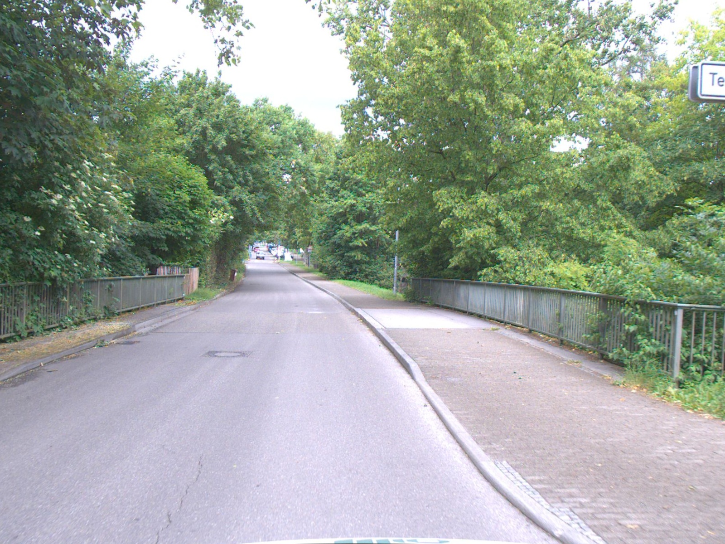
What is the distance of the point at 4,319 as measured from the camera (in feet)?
40.3

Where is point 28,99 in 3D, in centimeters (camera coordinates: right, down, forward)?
(-478, -235, 1041)

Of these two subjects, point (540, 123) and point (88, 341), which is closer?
point (88, 341)

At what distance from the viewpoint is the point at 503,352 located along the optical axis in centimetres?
1215

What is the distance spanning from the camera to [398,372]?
10.5 metres

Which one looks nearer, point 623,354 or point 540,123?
point 623,354

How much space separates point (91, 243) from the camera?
14232 millimetres

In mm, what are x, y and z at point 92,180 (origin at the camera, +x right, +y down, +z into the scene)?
(-5028, -1626, 13551)

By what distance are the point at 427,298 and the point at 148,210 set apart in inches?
435

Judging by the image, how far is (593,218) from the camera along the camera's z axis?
2382 cm

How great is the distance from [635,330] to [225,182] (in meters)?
31.6

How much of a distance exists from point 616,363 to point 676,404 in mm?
3349

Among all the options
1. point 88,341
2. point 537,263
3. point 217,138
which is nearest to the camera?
point 88,341

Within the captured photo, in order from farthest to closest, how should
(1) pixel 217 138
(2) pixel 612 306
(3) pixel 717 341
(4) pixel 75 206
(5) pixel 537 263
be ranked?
(1) pixel 217 138 → (5) pixel 537 263 → (4) pixel 75 206 → (2) pixel 612 306 → (3) pixel 717 341

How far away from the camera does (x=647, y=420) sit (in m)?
7.05

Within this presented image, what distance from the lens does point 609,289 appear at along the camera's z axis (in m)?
11.0

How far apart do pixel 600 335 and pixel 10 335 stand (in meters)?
9.77

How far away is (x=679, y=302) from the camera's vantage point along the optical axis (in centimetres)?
912

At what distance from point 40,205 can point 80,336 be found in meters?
2.75

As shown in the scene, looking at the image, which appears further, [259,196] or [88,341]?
[259,196]

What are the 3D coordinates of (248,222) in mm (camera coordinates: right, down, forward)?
(-6882, -2840, 44005)

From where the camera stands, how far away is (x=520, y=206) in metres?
22.5

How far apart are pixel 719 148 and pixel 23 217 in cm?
2812
